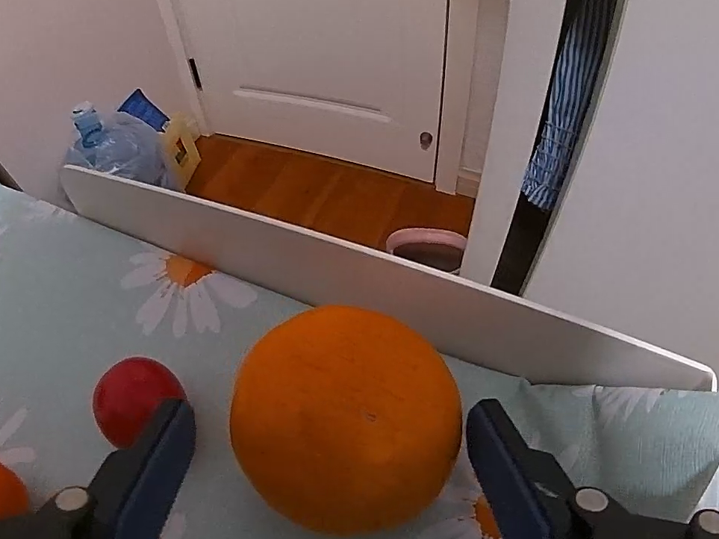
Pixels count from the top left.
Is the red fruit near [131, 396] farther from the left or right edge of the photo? Right
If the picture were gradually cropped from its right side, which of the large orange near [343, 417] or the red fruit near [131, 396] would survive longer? The red fruit
